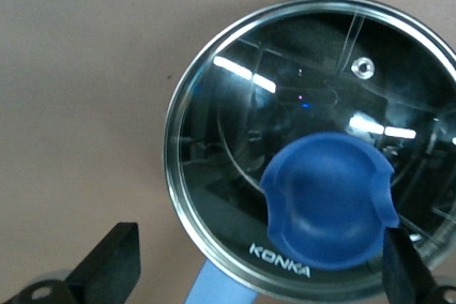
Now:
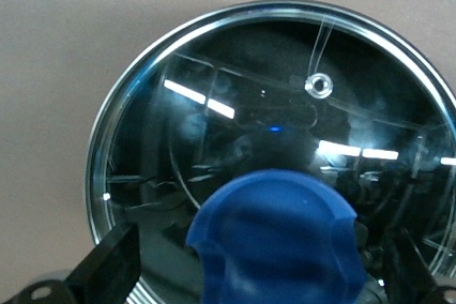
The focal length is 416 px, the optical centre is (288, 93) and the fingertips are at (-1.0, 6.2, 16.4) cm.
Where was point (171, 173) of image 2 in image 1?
[219, 137]
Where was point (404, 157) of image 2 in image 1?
[421, 136]
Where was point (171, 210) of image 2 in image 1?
[216, 167]
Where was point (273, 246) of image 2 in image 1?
[327, 193]
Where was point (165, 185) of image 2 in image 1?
[212, 146]
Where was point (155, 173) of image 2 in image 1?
[203, 136]
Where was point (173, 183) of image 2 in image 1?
[220, 145]
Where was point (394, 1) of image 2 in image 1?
out of view
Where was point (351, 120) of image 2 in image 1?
[377, 101]
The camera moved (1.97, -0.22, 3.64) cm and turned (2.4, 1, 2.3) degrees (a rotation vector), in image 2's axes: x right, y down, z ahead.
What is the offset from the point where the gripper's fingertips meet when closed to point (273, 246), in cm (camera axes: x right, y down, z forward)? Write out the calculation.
Same point in image 1: (327, 193)
Lens distortion: small
With the camera's turn undone = (327, 193) rotated by (-2.4, -1, -2.3) degrees = (324, 210)
Parallax in x = 324 - 273 = 51 px
Pixels from centre = 324 - 288 = 36 px
Depth = (focal length × move right - pixels from centre × move ahead) / parallax = (416 × 1.97 - 36 × 3.64) / 51 = (819.52 - 131.04) / 51 = 688.48 / 51 = 13.5 cm
Right of the camera = (x - centre x) × depth / focal length = (273 - 288) × 13.5 / 416 = -0.5 cm
Down from the camera = (y - centre y) × depth / focal length = (246 - 93) × 13.5 / 416 = 5.0 cm
From the fingertips = (right, down, depth) - fingertips = (-0.5, 5.0, 13.5) - (-1.0, 6.2, 16.4) = (0.5, -1.2, -2.9) cm
Between the fingers? maybe
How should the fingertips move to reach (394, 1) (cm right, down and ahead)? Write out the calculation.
Same point in image 1: out of view, so can't triangulate
Depth by eye ≈ 25.0 cm
Right of the camera = (x - centre x) × depth / focal length = (394 - 288) × 25.0 / 416 = 6.4 cm
Down from the camera = (y - centre y) × depth / focal length = (1 - 93) × 25.0 / 416 = -5.5 cm
From the fingertips = (right, down, depth) - fingertips = (6.4, -5.5, 25.0) - (-1.0, 6.2, 16.4) = (7.4, -11.7, 8.6) cm
Between the fingers? no
